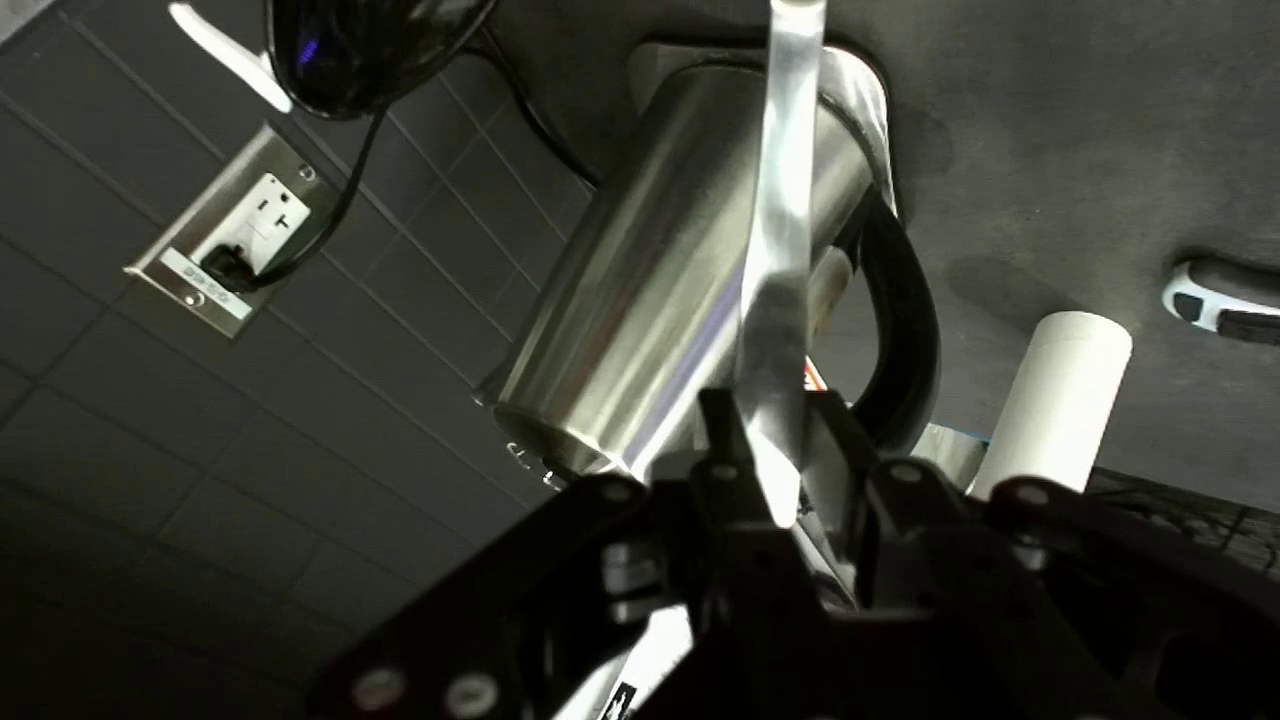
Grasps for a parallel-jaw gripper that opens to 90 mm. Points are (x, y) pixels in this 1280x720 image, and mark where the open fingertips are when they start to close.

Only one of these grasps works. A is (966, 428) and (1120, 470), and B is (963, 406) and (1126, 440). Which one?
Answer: A

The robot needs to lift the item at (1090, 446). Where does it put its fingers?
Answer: [[966, 422], [1122, 471]]

